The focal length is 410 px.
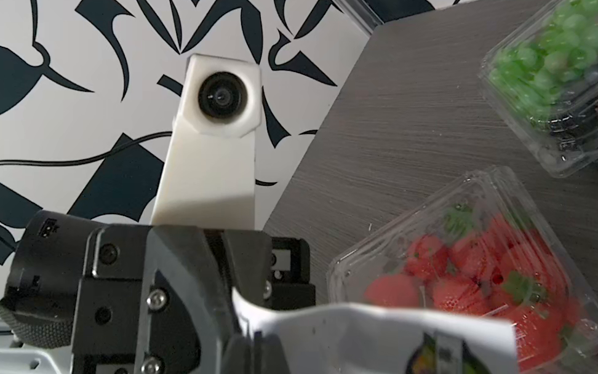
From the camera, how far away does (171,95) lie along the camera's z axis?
70.2 cm

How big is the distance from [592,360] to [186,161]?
32.5cm

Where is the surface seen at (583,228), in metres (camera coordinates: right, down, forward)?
(0.235, 0.028, 0.380)

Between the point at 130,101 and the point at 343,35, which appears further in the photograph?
the point at 343,35

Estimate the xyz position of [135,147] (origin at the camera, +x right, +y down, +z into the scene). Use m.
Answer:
(-0.284, -0.065, 0.687)

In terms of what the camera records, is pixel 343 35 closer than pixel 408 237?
No

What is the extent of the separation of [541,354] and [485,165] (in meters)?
0.21

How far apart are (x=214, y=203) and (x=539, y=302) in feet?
0.80

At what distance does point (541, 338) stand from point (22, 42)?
0.70 m

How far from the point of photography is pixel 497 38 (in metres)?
0.56

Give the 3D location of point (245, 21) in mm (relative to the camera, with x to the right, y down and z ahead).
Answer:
(-103, -295, 748)

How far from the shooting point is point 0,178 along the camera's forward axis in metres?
0.59

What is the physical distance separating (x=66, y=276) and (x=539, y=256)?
315mm

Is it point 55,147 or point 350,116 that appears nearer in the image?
point 55,147

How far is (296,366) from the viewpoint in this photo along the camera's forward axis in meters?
0.09

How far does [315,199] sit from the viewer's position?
2.263 feet

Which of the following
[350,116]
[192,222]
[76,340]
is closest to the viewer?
[76,340]

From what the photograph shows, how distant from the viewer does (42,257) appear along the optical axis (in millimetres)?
221

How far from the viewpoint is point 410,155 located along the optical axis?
577mm

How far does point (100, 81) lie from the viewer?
63.9 cm

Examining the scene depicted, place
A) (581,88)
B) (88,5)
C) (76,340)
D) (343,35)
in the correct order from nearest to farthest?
1. (76,340)
2. (581,88)
3. (88,5)
4. (343,35)

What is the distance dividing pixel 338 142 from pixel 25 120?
1.668 feet

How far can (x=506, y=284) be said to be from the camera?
332 mm
